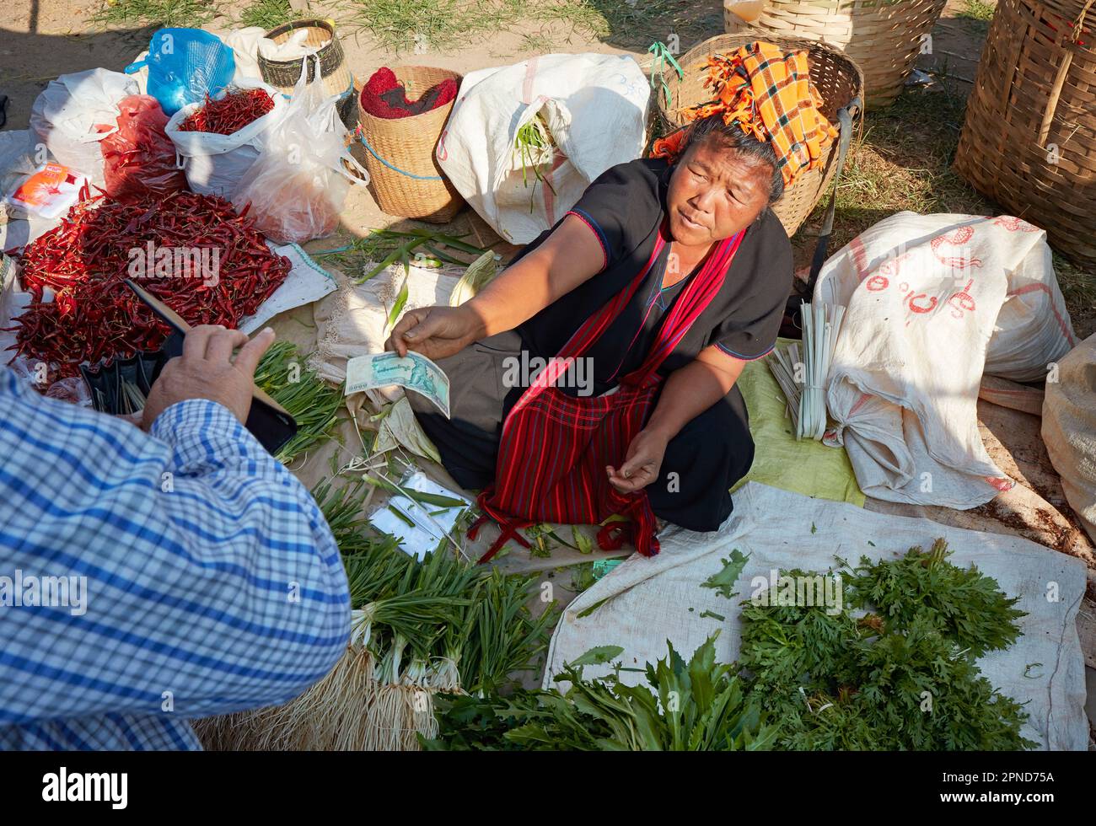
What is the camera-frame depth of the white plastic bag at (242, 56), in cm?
434.4
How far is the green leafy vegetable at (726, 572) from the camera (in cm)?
249.6
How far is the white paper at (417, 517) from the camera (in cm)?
255.3
